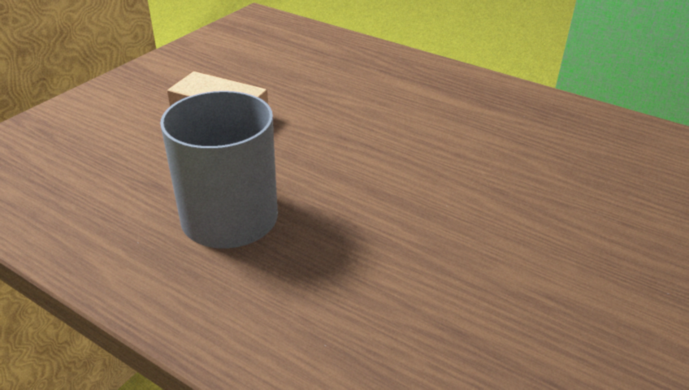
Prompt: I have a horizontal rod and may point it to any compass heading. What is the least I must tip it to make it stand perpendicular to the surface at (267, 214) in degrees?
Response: About 1°

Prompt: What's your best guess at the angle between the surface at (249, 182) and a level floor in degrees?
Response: About 89°

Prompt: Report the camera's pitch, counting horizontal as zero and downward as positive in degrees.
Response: About 38°

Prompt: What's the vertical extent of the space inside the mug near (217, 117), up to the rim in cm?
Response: About 9.1 centimetres

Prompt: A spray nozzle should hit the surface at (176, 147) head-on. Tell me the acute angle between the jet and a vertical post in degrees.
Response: About 90°

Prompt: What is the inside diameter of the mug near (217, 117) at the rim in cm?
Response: About 7.8 centimetres

